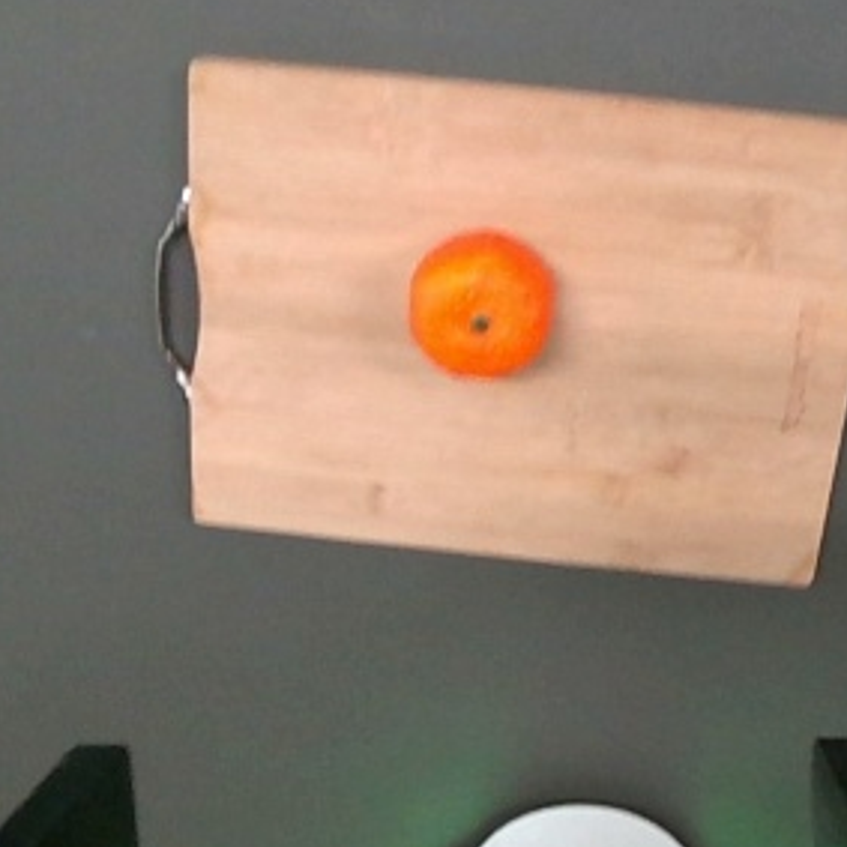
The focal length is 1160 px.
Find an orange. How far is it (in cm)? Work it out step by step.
Location: (480, 303)
Edge pixels: (481, 228), (481, 378)
Span in pixels = 378 - 228 = 150 px
Real span: about 6.9 cm
Distance = focal length * real span / span in pixels = 1160 * 6.9 / 150 = 53.4 cm
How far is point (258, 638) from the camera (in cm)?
64.5
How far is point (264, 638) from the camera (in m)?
0.645
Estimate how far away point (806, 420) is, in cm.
58.0
